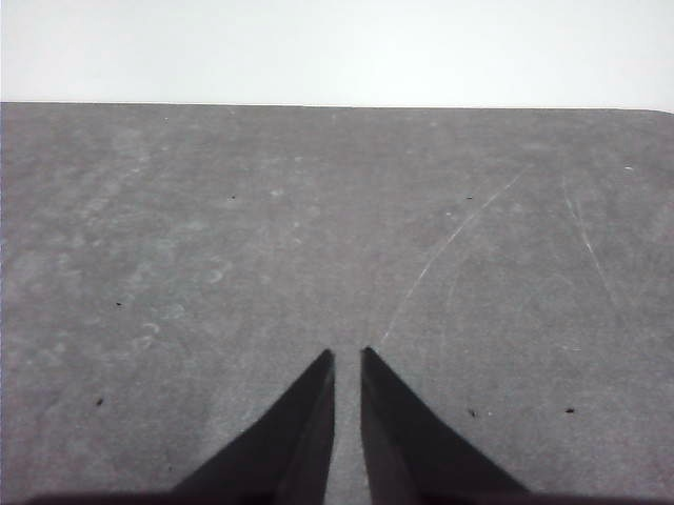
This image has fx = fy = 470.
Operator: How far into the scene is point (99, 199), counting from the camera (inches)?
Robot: 17.4
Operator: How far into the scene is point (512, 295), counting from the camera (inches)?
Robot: 13.2
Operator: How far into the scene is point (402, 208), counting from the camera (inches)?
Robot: 17.3
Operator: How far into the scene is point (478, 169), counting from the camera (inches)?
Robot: 20.3
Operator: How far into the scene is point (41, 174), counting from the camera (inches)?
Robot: 19.1
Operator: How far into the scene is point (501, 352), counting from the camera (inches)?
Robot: 11.3
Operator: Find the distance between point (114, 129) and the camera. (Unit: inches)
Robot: 23.5
